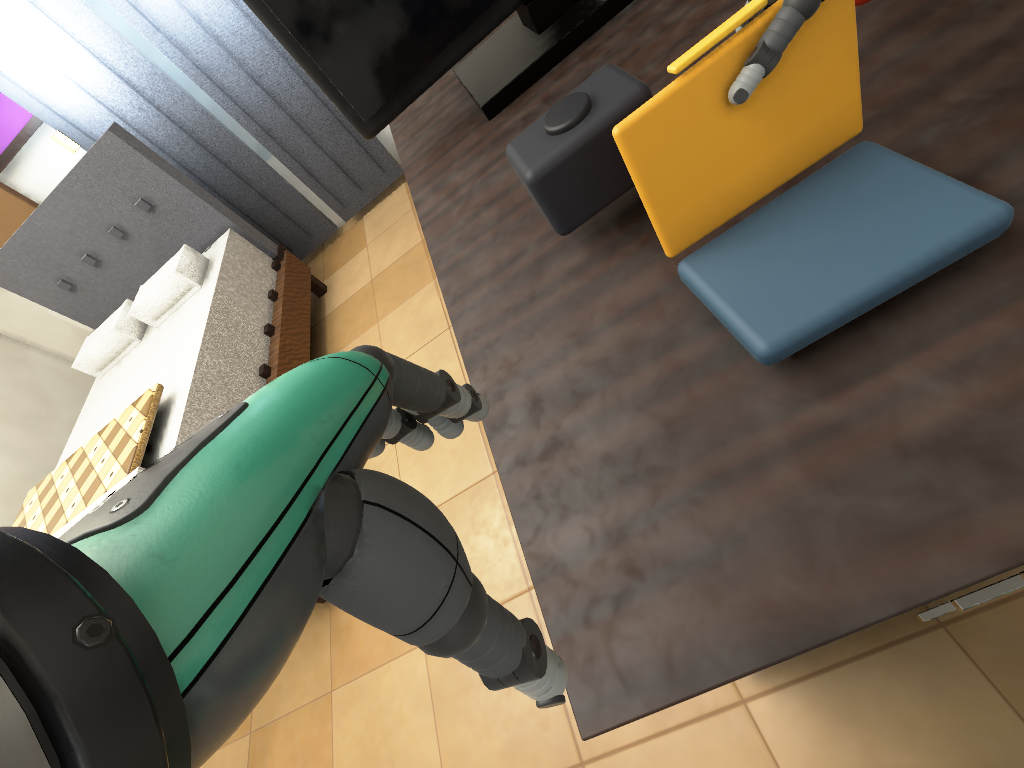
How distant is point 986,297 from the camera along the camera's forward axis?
0.30m

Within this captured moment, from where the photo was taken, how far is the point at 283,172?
291.5cm

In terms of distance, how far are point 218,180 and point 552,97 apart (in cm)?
281.4

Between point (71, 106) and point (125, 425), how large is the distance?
1.92 m

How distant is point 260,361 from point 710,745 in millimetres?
2157

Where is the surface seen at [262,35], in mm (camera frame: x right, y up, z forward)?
(-1295, 1810, 2285)

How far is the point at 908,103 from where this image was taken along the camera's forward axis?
40.3 cm

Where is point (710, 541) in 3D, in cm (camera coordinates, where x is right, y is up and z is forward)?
(14.6, -11.6, 32.3)

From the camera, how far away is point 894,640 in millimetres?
858

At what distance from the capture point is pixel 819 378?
1.101ft

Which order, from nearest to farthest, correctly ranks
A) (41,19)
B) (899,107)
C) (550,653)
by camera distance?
(550,653)
(899,107)
(41,19)

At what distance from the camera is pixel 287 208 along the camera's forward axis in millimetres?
2933

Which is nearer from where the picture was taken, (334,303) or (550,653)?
(550,653)

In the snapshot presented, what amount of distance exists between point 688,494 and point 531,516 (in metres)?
0.14

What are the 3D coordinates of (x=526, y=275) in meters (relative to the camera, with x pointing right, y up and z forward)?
(0.019, 0.140, 0.568)

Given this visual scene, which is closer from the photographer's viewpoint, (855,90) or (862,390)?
(862,390)

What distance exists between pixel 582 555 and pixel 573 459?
0.09 metres

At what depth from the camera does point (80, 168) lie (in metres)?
2.08

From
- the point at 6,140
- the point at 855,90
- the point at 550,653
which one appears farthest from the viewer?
the point at 6,140

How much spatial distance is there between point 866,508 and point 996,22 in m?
0.47

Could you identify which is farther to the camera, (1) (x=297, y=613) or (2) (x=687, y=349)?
(2) (x=687, y=349)

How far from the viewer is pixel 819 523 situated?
11.62 inches

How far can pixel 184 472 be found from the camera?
7.9 cm
